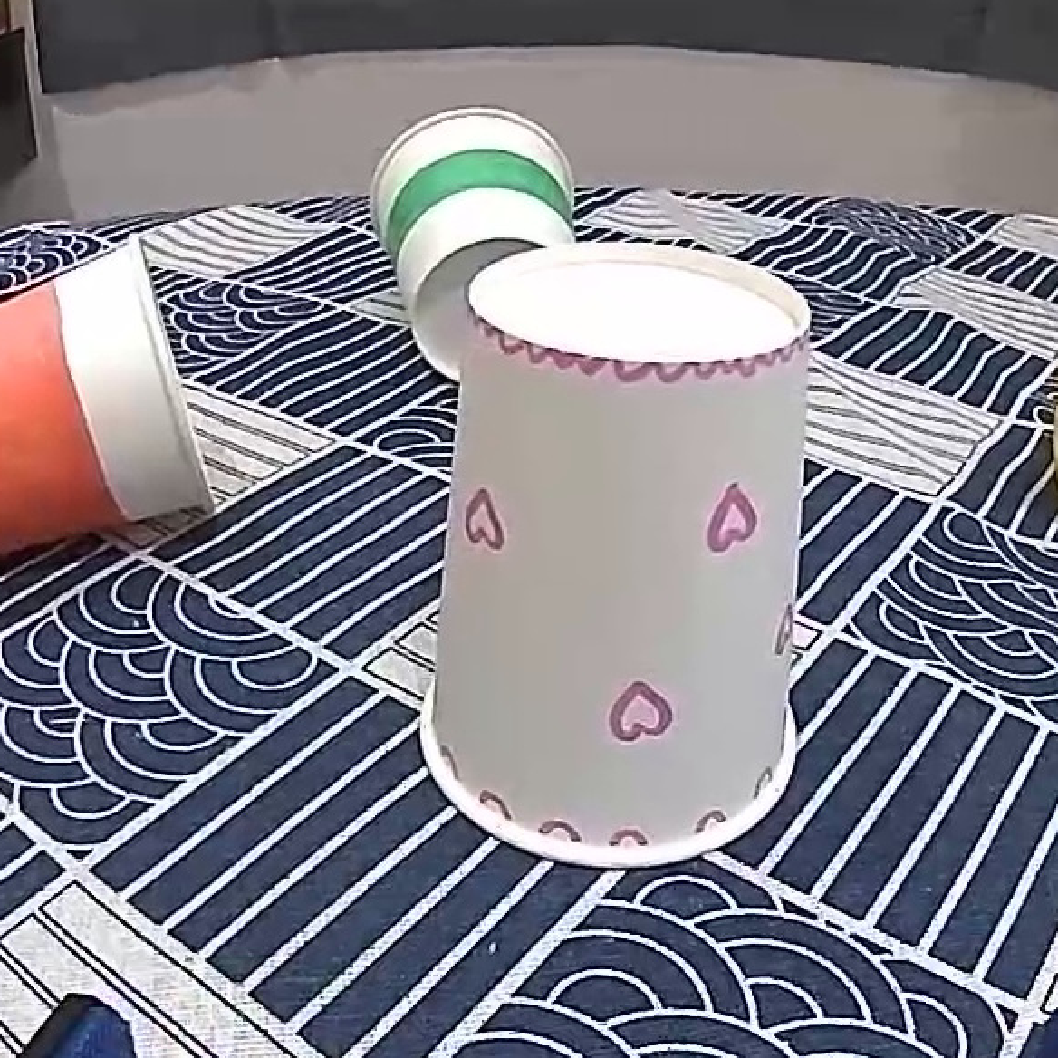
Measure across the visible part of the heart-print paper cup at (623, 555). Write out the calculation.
True size ≈ 5.6 cm
Edges: (445, 549), (798, 562)
Size in the image = √((798 − 445)² + (562 − 549)²) = 353 px
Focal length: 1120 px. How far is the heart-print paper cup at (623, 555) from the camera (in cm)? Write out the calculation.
Distance = focal length × true size ÷ size in the image = 1120 × 5.6 ÷ 353 = 17.8 cm
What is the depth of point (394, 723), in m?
0.220
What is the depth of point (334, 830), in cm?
19.7
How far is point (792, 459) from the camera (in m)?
0.166
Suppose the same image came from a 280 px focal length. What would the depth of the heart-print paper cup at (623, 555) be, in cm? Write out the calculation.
Distance = focal length × true size ÷ size in the image = 280 × 5.6 ÷ 353 = 4.4 cm
